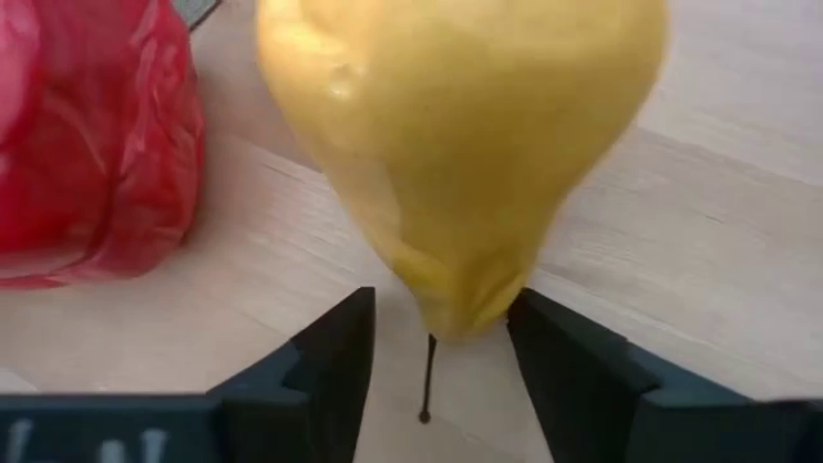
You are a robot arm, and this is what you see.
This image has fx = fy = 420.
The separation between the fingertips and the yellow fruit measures 2.2 inches.
